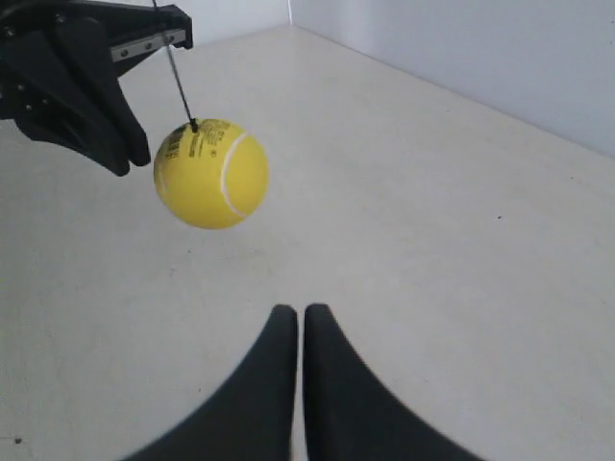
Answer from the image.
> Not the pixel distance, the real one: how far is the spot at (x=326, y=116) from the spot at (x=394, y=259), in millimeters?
approx. 283mm
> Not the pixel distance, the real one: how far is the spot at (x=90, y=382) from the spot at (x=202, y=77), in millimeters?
approx. 571mm
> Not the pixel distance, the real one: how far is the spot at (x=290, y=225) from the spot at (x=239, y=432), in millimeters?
approx. 332mm
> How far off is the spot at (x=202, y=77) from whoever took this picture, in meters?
approx. 0.758m
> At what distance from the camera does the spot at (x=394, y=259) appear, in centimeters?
approx. 34.6cm
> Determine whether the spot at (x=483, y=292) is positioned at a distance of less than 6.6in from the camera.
no
